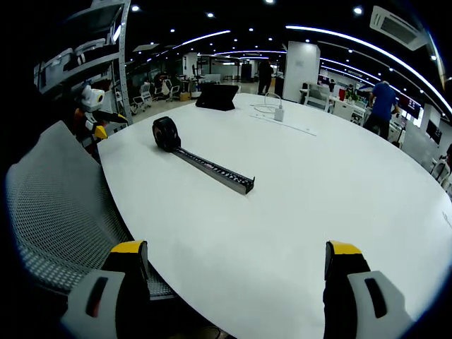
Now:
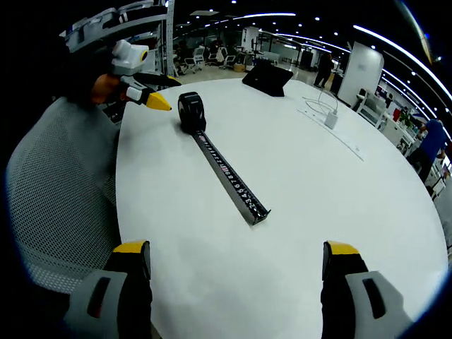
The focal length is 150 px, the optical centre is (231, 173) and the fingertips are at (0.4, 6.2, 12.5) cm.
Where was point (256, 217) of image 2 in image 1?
[246, 187]
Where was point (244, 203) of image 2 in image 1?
[232, 182]
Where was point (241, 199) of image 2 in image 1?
[230, 180]
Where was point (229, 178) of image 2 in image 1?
[214, 170]
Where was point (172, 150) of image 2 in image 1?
[158, 167]
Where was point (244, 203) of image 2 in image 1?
[233, 181]
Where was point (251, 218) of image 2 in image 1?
[241, 190]
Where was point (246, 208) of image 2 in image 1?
[235, 184]
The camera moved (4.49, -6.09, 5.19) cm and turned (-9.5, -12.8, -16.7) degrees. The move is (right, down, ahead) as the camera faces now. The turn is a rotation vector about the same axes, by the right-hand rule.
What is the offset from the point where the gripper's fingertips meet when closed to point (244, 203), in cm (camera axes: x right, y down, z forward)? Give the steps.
Match in image 1: (232, 182)
Lens distortion: small
Corrected for the turn = (232, 182) rotated by (9.5, 12.8, 16.7) degrees = (267, 162)
Disparity in y = 162 - 203 = -41 px
Pixels from centre = 162 - 173 = -11 px
Depth = (focal length * move down - pixels from centre * move ahead) / disparity = (150 * (-6.09) - (-11) * 5.19) / (-41) = (-913.5 - (-57.09)) / (-41) = -856.41 / (-41) = 20.9 cm
Right of the camera ~ 1.7 cm
Down from the camera ~ 4.3 cm
From the fingertips = (right, down, depth) - fingertips = (1.7, 4.3, 20.9) - (0.4, 6.2, 12.5) = (1.3, -1.9, 8.4) cm
Would the fingertips close on that exact spot? no
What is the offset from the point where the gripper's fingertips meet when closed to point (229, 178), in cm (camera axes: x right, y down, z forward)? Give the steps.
Match in image 1: (214, 170)
Lens distortion: small
Corrected for the turn = (214, 170) rotated by (9.5, 12.8, 16.7) degrees = (253, 145)
Disparity in y = 145 - 178 = -33 px
Pixels from centre = 145 - 173 = -28 px
Depth = (focal length * move down - pixels from centre * move ahead) / disparity = (150 * (-6.09) - (-28) * 5.19) / (-33) = (-913.5 - (-145.32)) / (-33) = -768.18 / (-33) = 23.3 cm
Right of the camera = (x - centre x) * depth / focal length = (229 - 231) * 23.3 / 150 = -0.3 cm
Down from the camera = (y - centre y) * depth / focal length = (178 - 173) * 23.3 / 150 = 0.8 cm
From the fingertips = (right, down, depth) - fingertips = (-0.3, 0.8, 23.3) - (0.4, 6.2, 12.5) = (-0.7, -5.4, 10.8) cm
Would the fingertips close on that exact spot? no
